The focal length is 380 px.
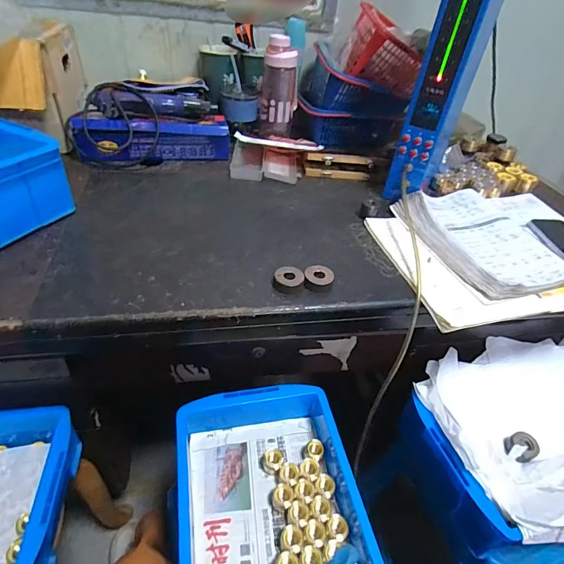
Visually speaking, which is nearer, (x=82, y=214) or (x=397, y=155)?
(x=82, y=214)

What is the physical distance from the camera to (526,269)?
0.568 meters

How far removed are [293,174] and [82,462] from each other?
0.692m

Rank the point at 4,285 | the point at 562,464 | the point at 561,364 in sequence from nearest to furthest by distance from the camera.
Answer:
the point at 4,285 < the point at 562,464 < the point at 561,364

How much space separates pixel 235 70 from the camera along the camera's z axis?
32.31 inches

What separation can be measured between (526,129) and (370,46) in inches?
24.22

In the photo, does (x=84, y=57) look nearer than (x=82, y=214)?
No

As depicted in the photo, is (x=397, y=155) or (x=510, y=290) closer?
(x=510, y=290)

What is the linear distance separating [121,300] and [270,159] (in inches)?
18.17

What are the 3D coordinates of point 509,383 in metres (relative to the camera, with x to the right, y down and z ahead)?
(0.404, 0.180, 0.672)

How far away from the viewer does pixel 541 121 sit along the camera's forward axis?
1074mm

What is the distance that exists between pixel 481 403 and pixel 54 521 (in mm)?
665

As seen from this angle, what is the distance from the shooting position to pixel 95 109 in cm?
70.3

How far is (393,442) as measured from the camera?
0.828 metres

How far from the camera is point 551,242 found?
0.643 meters

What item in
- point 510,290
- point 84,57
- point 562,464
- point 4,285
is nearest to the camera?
point 4,285

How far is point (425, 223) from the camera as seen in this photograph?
2.120 feet

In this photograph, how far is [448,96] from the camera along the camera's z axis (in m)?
0.594

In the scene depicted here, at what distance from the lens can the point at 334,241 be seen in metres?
0.609

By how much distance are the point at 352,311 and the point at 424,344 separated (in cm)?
26.7

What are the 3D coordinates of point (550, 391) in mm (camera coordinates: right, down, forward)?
(479, 194, 673)

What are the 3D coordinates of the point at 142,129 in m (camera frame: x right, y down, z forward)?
(-0.258, -0.280, 0.696)

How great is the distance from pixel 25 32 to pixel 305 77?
541mm
